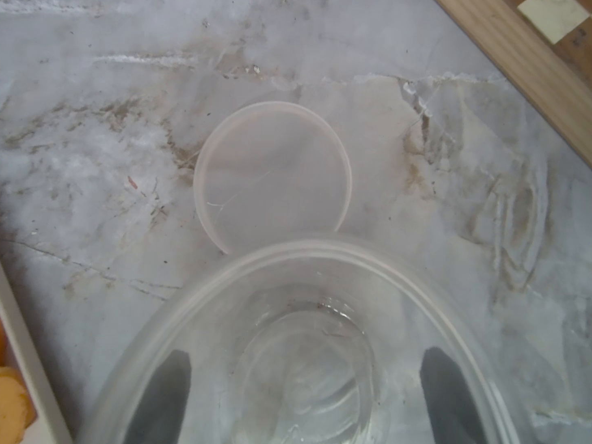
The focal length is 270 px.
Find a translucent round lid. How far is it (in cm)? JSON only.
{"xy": [273, 169], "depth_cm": 15.6}
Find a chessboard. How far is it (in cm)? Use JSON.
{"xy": [590, 35], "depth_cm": 13.3}
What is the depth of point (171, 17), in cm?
17.7
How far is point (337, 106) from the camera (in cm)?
16.3
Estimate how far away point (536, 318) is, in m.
0.140
